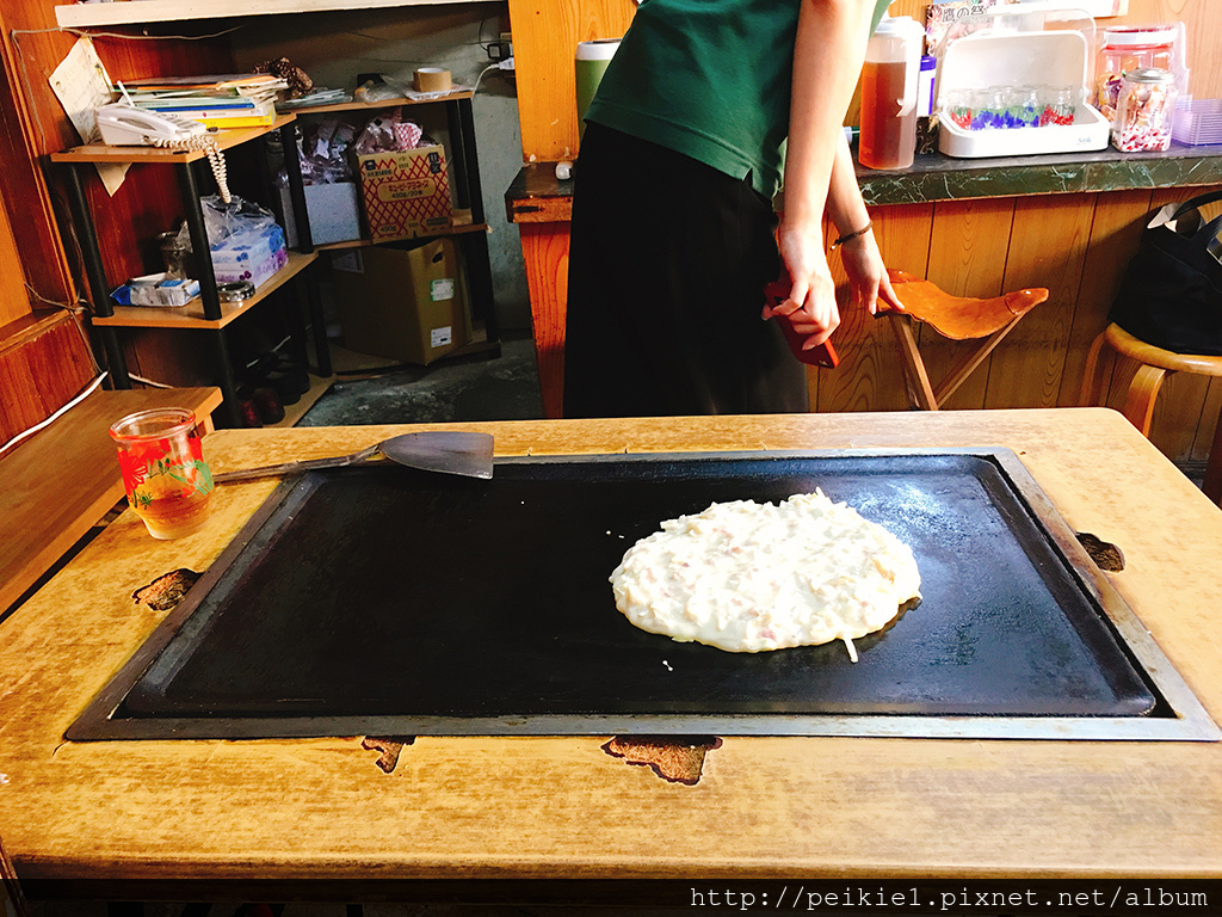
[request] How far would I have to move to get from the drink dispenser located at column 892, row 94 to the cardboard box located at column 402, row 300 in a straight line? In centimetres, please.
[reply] 139.4
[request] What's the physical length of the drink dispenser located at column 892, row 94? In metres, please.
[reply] 0.270
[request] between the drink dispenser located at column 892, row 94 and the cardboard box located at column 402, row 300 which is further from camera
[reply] cardboard box
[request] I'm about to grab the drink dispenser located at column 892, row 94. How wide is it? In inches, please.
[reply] 3.8
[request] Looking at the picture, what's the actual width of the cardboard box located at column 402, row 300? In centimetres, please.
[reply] 35.9
